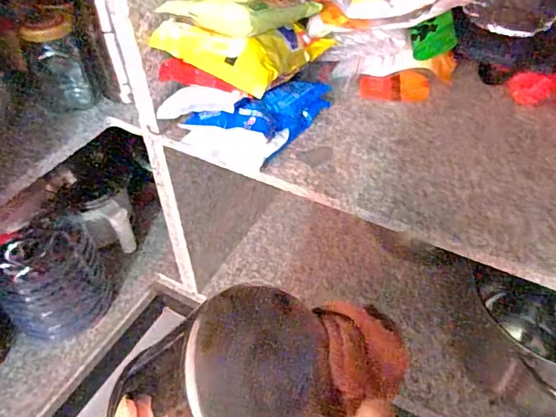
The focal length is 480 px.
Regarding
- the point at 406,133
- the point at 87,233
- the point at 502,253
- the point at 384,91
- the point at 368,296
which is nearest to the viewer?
the point at 502,253

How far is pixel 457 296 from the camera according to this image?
2.737 ft

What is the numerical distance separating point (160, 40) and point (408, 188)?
1.093 ft

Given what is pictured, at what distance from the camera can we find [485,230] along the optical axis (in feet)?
1.609

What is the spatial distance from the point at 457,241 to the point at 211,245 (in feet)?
1.552

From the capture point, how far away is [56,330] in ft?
2.716

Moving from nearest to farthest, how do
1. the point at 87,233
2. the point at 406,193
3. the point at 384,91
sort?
the point at 406,193
the point at 384,91
the point at 87,233

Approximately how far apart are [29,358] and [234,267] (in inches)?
14.53

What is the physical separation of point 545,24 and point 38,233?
76.1 cm

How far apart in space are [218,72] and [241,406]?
36.4 centimetres

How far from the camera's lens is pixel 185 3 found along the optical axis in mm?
522

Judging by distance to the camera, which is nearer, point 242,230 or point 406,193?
point 406,193

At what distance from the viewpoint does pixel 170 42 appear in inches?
22.11

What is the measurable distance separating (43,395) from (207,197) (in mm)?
400

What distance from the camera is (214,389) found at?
261 millimetres

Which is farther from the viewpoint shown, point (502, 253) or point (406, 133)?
point (406, 133)

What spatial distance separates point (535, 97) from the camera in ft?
2.052

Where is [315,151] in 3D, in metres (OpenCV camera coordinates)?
(0.046, -0.071, 0.593)

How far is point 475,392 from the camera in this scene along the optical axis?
0.729 m

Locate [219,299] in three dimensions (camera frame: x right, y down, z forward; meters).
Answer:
(-0.034, 0.053, 0.284)

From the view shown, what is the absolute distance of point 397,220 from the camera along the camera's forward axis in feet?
1.639

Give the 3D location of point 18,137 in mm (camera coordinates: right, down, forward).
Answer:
(-349, -97, 643)

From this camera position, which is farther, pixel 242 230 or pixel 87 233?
pixel 242 230
